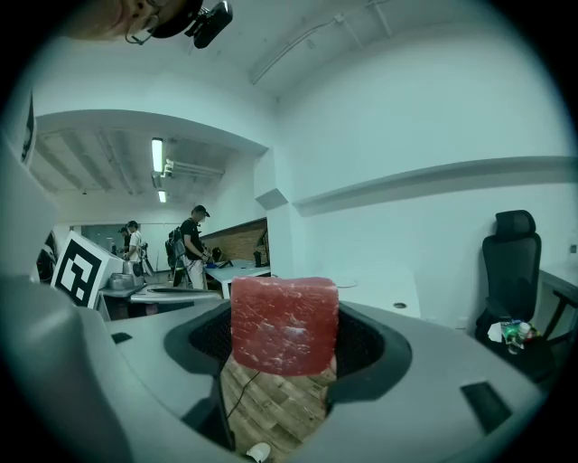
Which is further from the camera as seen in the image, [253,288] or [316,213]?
[316,213]

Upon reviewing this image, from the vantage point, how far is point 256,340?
81 millimetres

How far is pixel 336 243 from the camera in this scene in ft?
4.11

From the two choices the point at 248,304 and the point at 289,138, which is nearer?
the point at 248,304

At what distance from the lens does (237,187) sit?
7.717 ft

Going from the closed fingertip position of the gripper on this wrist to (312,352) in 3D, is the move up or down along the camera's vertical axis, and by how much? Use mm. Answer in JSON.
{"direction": "down", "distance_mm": 33}

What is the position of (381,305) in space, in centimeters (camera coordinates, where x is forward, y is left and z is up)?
(54.8, -45.4, -36.3)

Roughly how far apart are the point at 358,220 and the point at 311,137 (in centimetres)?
93.1

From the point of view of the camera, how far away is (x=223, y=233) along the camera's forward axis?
3.17m

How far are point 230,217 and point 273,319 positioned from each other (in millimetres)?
2748

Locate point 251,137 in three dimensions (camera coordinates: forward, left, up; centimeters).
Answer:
(125.5, 39.9, 100.0)

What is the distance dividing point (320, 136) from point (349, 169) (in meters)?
0.49

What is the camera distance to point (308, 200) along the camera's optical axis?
1.37m

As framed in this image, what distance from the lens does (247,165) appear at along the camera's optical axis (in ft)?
7.03

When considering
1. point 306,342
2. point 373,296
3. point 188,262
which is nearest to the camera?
point 306,342

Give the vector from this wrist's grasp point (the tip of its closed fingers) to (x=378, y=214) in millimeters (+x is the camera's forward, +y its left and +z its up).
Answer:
(881, -734, 187)

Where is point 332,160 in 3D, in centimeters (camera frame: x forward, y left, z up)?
(107.8, -37.8, 61.4)

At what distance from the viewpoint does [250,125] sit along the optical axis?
49.19 inches

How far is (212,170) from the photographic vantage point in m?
2.76

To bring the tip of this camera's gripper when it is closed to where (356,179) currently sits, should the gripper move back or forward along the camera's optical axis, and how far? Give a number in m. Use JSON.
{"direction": "forward", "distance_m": 0.848}

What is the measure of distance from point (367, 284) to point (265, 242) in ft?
4.40

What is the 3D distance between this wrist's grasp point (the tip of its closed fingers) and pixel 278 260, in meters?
1.47

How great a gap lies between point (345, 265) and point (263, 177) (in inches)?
49.51

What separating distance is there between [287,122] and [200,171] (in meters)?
2.36

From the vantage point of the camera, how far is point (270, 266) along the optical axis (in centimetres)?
165.3

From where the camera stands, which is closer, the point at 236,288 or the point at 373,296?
the point at 236,288

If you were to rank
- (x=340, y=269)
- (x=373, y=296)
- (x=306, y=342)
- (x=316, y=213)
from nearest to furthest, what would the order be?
(x=306, y=342) < (x=373, y=296) < (x=340, y=269) < (x=316, y=213)
